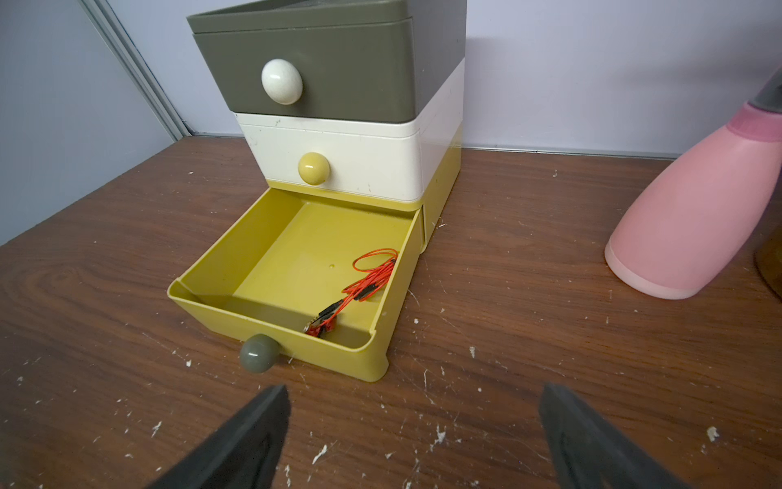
> For the TCP to reach the yellow knob at (313, 164), what translation is needed in the TCP frame? Use cm.
Left by 8.8 centimetres; up by 3.7 centimetres; forward by 20.0 centimetres.
> How far does the grey knob at (259, 353) lie from the point of view of this shot? Use cm.
22.2 centimetres.
> Q: fingertip offset to the pink spray bottle at (688, 223) in gripper frame? Use cm.
Right by 22.4 centimetres; up by 0.6 centimetres; forward by 14.1 centimetres.
> Find the left/right offset of the drawer at (275, 270) relative to the tips of the gripper. Use cm.
Left by 15.6 centimetres.
> Would you need to slide right to line up with the grey knob at (259, 353)? Write 1 for yes and 0 for no.
0
